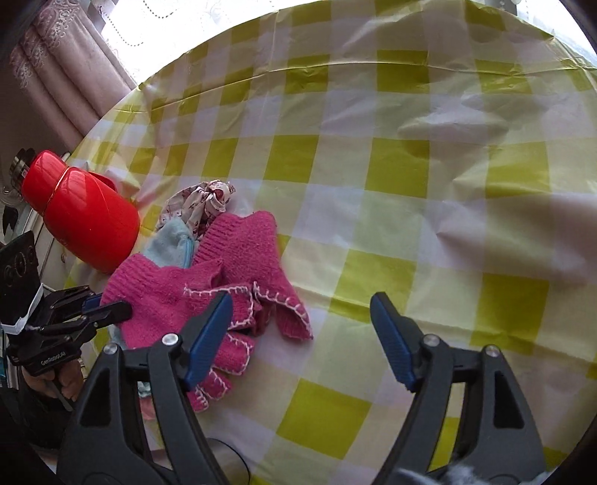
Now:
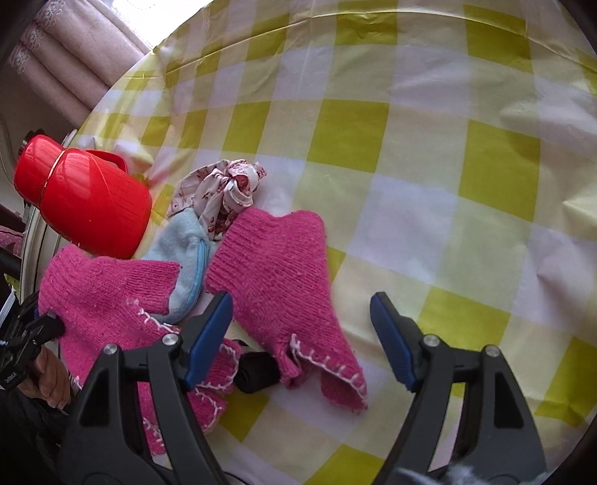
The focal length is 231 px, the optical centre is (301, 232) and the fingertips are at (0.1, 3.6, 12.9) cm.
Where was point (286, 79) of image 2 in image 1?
[249, 121]
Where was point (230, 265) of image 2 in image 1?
[210, 250]
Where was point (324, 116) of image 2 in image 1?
[275, 147]
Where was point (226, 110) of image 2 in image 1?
[204, 144]
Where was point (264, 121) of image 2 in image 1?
[233, 153]
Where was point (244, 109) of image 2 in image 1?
[218, 144]
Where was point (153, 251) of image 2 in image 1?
[148, 251]
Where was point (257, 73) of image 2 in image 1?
[228, 115]
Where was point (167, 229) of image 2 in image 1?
[160, 233]
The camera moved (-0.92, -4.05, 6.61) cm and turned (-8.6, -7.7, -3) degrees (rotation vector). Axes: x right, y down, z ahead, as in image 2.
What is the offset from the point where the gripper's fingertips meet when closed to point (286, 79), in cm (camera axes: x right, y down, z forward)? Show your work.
Match in image 1: (249, 121)
Lens distortion: too large to triangulate
Estimated depth ≈ 18.0 cm
Right of the camera ≈ -1.5 cm
Down from the camera ≈ -14.2 cm
Offset = (right, down, depth) - fingertips = (-1.5, -14.2, 18.0) - (0.1, 3.6, 12.9) = (-1.6, -17.8, 5.1) cm
Between the fingers? no
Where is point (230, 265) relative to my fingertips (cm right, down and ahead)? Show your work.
Match in image 1: (210, 250)
Lens distortion: small
Without the rotation = (210, 250) rotated by (8.6, 7.7, 3) degrees = (244, 211)
Parallax in y = 211 - 265 = -54 px
Pixels from centre = 211 - 232 = -21 px
Depth = (focal length * move down - pixels from centre * move ahead) / parallax = (231 * (-4.05) - (-21) * 6.61) / (-54) = (-935.55 - (-138.81)) / (-54) = -796.74 / (-54) = 14.8 cm
Right of the camera ≈ -4.8 cm
Down from the camera ≈ 2.2 cm
Offset = (right, down, depth) - fingertips = (-4.8, 2.2, 14.8) - (0.1, 3.6, 12.9) = (-4.9, -1.4, 1.9) cm
Between the fingers? no
